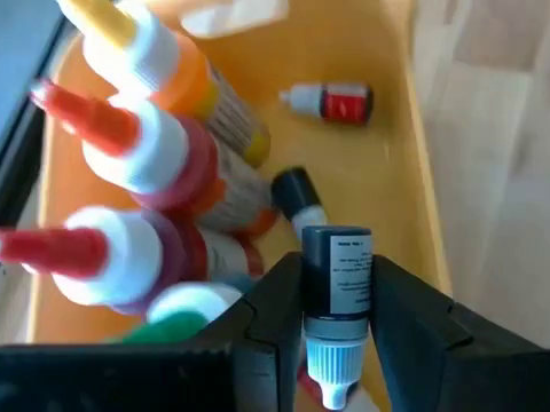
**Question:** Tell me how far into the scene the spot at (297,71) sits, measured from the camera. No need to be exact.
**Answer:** Around 18 centimetres.

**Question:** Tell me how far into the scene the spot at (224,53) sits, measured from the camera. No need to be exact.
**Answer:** Around 18 centimetres.

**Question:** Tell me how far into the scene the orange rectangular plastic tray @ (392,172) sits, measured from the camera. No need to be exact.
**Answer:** Around 18 centimetres.

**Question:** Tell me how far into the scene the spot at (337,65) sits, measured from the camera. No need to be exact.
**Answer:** Around 17 centimetres.

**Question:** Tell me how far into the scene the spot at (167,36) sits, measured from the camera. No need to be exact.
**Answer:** Around 13 centimetres.

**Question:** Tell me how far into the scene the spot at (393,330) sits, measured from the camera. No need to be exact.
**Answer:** Around 8 centimetres.

